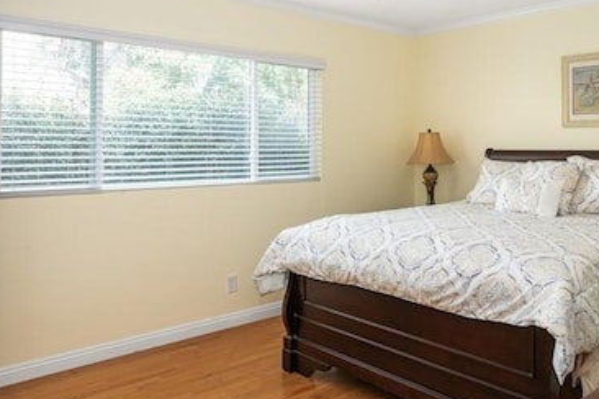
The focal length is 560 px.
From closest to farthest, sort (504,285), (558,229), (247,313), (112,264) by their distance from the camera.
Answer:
1. (504,285)
2. (558,229)
3. (112,264)
4. (247,313)

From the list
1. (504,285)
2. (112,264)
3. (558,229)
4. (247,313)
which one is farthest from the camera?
(247,313)

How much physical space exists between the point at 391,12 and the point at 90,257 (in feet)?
9.67

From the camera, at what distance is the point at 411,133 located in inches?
208

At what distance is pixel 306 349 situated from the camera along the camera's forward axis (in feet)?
10.7

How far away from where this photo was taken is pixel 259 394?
3.03 metres

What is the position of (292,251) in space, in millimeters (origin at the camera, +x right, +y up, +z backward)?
(-37, -283, -3208)

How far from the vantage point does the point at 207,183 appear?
3920 millimetres

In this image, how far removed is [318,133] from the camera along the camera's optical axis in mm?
4534

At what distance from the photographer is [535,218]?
134 inches

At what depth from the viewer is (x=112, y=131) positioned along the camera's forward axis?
3.49 metres

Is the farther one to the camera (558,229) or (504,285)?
(558,229)

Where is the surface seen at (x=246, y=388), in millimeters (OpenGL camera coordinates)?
(-280, -1000, -3117)

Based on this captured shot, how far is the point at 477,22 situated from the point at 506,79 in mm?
584

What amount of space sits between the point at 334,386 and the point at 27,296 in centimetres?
177

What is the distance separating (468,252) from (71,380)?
229 centimetres

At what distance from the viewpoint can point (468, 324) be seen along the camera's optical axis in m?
2.48

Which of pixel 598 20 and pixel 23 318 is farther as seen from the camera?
pixel 598 20

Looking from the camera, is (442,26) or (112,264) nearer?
(112,264)

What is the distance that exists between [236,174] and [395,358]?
1904mm

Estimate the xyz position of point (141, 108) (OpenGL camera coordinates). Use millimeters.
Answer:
(-1019, 597, -3596)

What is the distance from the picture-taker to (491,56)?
4.61 meters

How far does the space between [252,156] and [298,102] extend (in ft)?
2.06
